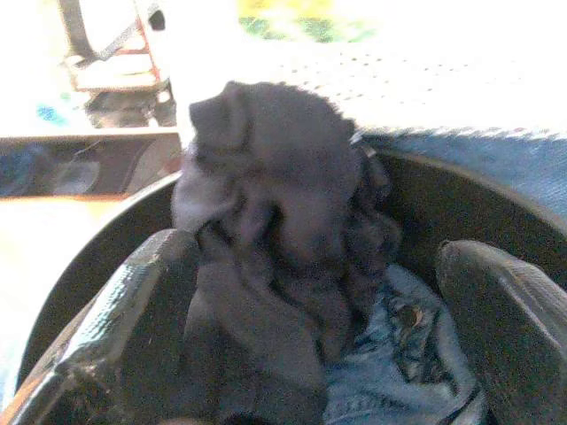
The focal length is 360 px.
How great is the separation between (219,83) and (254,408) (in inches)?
8.69

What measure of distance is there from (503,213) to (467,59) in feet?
0.344

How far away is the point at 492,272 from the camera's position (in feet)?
0.249

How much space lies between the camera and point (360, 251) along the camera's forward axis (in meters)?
0.258

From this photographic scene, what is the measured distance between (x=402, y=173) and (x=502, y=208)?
0.078m

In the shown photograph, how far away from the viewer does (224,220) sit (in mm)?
246

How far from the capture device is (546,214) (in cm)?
22.1

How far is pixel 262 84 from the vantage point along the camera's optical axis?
0.711ft

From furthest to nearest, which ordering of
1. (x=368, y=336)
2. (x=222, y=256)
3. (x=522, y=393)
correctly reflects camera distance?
(x=368, y=336), (x=222, y=256), (x=522, y=393)

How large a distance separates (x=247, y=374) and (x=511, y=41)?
0.878 feet

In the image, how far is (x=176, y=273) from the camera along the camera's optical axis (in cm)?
8.2

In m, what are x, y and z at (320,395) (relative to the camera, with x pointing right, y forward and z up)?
(0.023, 0.235, -0.121)

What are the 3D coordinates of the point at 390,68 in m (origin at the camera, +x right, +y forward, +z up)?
(0.070, 0.241, 0.095)

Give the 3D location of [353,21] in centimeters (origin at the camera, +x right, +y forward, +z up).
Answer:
(4.2, 22.2, 11.6)

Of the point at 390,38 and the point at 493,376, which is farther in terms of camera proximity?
the point at 390,38

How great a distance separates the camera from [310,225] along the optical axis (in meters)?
0.228

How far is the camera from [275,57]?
24.4cm

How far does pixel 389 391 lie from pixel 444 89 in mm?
230

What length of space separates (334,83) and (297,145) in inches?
2.98

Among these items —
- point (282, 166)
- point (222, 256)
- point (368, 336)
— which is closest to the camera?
point (282, 166)

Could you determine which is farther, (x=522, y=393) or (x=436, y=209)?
(x=436, y=209)

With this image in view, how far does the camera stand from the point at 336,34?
0.752ft

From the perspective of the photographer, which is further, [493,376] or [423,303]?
[423,303]
